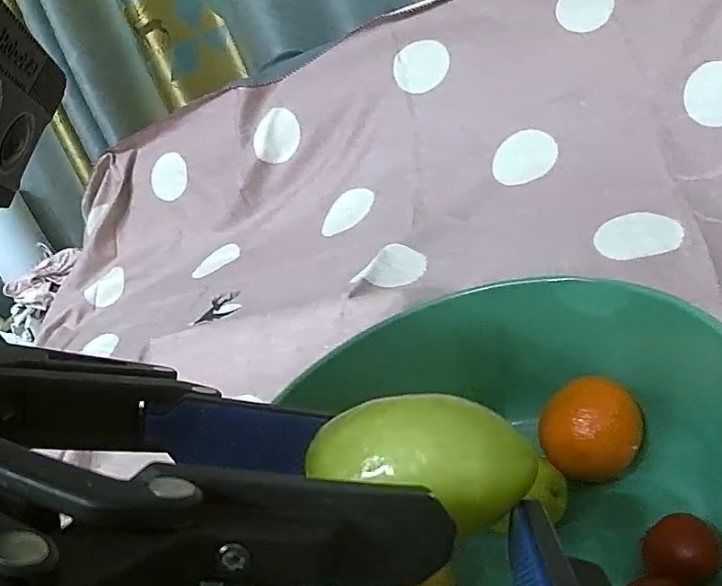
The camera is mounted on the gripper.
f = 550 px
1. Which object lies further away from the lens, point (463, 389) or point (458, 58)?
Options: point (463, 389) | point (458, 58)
point (458, 58)
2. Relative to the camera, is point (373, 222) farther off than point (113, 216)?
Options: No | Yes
No
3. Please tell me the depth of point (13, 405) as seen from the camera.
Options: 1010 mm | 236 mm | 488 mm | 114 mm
114 mm
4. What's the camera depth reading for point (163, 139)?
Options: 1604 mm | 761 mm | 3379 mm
761 mm
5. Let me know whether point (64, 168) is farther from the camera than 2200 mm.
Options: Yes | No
No
